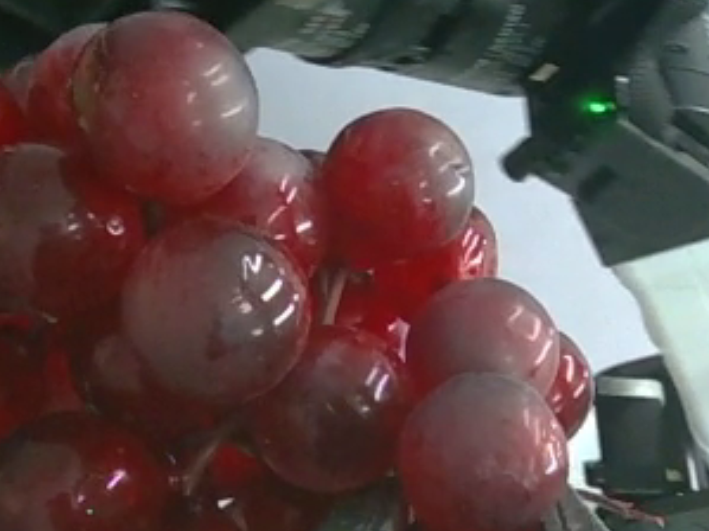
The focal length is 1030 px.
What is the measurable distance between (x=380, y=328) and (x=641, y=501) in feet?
1.221

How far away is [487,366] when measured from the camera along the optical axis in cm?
13.1

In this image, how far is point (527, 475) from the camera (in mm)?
116

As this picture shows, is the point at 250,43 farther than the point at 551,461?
Yes

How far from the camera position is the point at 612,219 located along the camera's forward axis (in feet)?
0.982

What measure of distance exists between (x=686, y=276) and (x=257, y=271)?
25.2 centimetres

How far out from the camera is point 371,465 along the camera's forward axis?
0.437 ft

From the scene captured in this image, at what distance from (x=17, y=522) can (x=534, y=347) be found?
70mm

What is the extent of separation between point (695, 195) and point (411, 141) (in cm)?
17.2

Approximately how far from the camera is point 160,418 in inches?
5.46

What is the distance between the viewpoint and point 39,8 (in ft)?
0.771

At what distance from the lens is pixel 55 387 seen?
0.149 m

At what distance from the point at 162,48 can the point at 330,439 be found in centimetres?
5.2

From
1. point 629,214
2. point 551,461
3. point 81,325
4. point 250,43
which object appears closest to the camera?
point 551,461

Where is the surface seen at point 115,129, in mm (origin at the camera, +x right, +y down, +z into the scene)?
(-28, -16, 130)

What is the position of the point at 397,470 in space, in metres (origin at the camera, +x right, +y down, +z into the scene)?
(0.006, 0.027, 0.135)

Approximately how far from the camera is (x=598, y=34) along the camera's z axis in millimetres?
278

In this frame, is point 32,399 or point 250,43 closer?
point 32,399

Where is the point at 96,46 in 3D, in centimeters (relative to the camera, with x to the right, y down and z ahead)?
(-3.1, -2.7, 13.5)

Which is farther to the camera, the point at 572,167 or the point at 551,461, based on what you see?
the point at 572,167

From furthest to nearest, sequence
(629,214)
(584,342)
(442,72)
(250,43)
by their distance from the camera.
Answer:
(584,342) > (629,214) > (442,72) > (250,43)

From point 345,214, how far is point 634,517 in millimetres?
373

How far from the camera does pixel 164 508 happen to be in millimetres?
140
